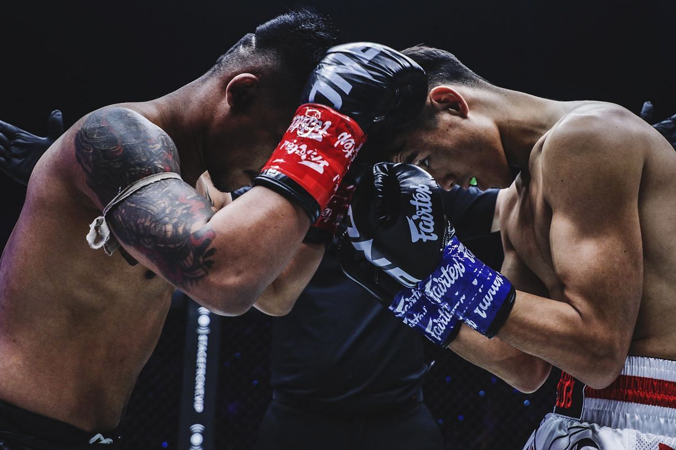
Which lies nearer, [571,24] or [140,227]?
[140,227]

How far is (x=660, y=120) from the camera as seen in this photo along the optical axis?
12.9 ft

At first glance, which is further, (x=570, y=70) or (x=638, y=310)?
(x=570, y=70)

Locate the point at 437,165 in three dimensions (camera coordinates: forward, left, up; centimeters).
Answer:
(171, -28, 17)

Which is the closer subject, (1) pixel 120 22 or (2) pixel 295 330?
(2) pixel 295 330

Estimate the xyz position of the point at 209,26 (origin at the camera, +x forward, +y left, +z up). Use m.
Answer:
(3.70, 0.78, 1.20)

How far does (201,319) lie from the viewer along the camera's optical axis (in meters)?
2.03

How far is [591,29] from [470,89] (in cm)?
246

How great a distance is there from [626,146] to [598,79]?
114 inches

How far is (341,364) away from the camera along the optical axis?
7.51 feet

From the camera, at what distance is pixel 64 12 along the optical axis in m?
3.53

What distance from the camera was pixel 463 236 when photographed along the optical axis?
2.52m

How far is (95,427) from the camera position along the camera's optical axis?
136 centimetres

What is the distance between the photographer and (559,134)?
134 cm

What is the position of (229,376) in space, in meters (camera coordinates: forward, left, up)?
(2.47, 0.44, -0.61)

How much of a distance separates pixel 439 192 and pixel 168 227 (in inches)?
25.0

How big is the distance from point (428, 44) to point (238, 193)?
184 cm

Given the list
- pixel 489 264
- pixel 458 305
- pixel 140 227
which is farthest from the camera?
pixel 489 264

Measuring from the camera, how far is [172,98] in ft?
4.97

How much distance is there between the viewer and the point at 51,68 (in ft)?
12.2

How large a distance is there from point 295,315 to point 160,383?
1.97 feet

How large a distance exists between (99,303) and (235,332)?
47.1 inches

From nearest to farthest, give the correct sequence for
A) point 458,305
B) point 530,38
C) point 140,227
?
point 140,227 < point 458,305 < point 530,38
